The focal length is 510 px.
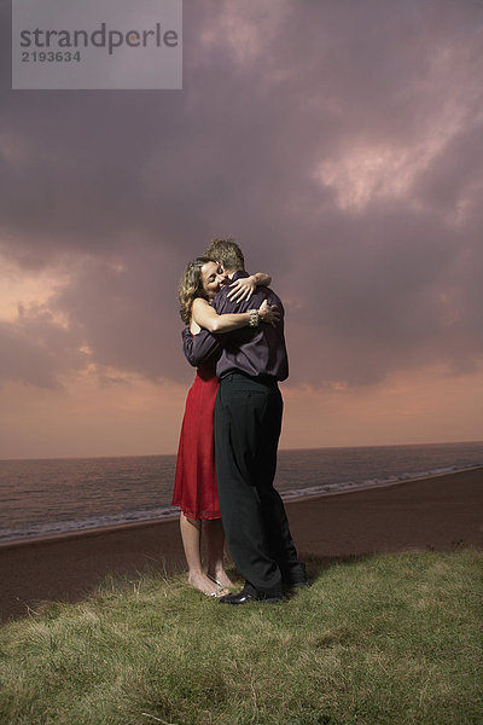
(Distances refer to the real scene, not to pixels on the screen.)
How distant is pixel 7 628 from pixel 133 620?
2.78ft

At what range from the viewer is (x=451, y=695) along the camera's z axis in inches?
75.0

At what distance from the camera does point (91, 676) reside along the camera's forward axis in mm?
2199

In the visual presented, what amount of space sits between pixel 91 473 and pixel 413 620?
46224 mm

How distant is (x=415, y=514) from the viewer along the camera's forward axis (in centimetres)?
866

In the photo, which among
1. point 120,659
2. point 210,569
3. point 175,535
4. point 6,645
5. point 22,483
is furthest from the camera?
point 22,483

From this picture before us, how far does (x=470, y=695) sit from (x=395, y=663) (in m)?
0.33

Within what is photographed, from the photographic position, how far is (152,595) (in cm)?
348

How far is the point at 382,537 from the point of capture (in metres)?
6.69

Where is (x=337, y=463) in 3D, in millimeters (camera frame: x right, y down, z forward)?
(8914, 9362, 47438)

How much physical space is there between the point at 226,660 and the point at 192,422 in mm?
1719

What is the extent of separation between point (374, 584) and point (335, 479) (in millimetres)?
23373

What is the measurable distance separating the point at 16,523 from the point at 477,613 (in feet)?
45.3

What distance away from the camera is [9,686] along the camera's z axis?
6.74 ft

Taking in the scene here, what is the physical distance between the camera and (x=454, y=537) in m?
6.28

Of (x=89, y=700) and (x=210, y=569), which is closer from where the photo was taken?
(x=89, y=700)

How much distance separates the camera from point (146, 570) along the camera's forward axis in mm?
4766

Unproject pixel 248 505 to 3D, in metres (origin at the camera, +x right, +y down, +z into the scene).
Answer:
(0.04, 0.93, 3.30)

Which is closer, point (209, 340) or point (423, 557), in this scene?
point (209, 340)

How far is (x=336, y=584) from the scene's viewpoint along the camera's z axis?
141 inches

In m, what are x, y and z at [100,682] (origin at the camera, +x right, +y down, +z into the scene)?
(-0.59, 1.34, 2.14)

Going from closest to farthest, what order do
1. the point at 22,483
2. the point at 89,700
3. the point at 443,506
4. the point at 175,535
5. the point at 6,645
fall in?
the point at 89,700 < the point at 6,645 < the point at 175,535 < the point at 443,506 < the point at 22,483

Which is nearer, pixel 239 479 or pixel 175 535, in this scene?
pixel 239 479
